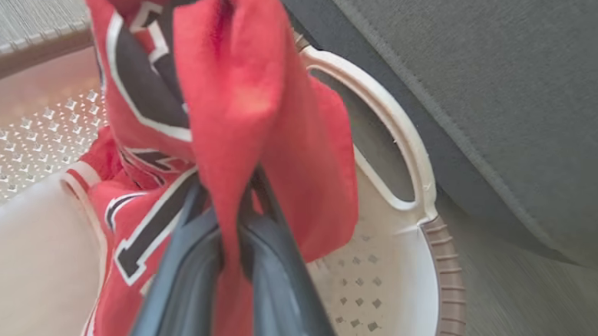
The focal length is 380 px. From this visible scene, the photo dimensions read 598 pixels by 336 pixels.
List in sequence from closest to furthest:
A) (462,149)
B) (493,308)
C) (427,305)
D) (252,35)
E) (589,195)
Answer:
(252,35) → (427,305) → (589,195) → (462,149) → (493,308)

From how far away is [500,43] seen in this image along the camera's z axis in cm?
24.5

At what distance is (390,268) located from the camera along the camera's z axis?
24.5 cm

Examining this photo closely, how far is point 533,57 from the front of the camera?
0.239 metres

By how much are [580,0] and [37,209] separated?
34.0 cm

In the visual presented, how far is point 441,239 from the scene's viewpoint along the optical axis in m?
0.224

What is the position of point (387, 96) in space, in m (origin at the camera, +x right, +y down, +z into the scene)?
(0.045, -0.038, 0.202)

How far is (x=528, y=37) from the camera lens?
233 mm

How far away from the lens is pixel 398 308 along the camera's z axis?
0.233 m

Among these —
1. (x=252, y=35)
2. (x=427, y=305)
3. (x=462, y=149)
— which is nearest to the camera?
(x=252, y=35)

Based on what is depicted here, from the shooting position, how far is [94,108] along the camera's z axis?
0.206m

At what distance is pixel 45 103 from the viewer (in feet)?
0.595

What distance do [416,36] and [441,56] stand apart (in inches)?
0.86

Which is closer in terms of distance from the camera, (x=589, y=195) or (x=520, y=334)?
(x=589, y=195)

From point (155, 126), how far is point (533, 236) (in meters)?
0.321

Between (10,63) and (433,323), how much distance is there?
0.802 feet

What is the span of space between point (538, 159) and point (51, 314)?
331mm

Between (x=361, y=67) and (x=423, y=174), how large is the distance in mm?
141

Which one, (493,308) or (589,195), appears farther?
(493,308)

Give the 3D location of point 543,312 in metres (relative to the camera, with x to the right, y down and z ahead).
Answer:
(0.276, 0.164, 0.487)

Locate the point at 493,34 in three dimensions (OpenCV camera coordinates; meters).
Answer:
(0.120, -0.084, 0.243)

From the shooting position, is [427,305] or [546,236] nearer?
[427,305]

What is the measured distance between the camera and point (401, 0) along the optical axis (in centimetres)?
26.2
